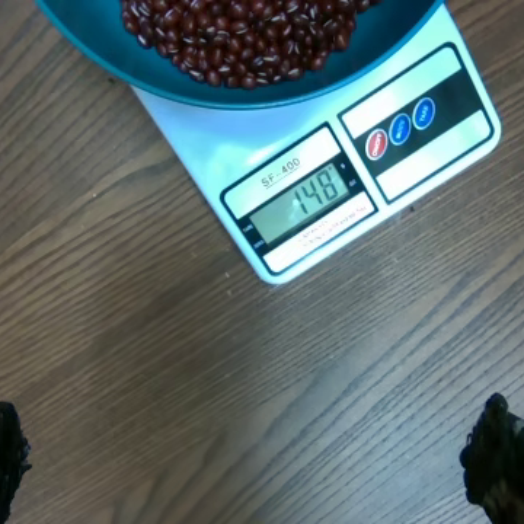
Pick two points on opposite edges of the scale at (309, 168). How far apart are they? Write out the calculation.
Actual size ≈ 15.3 cm
Edges: (202, 192), (457, 29)
Size in the image = sqrt((457 - 202)^2 + (192 - 29)^2) = 303 px
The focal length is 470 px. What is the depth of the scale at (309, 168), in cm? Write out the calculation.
Depth = focal length * actual size / size in the image = 470 * 15.3 / 303 = 23.7 cm
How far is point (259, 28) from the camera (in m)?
0.200
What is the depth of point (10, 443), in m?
0.092
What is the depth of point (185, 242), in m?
0.274
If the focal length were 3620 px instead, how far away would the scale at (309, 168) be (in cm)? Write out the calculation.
Depth = focal length * actual size / size in the image = 3620 * 15.3 / 303 = 182.8 cm
